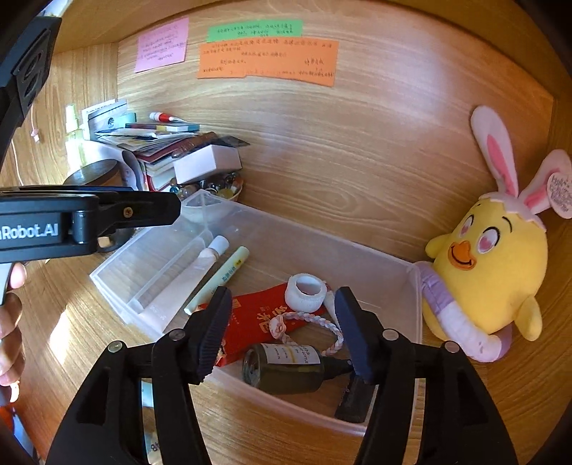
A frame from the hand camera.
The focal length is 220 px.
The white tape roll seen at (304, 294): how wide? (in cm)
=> 3.9 centimetres
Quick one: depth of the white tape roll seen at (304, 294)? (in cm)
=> 20.7 centimetres
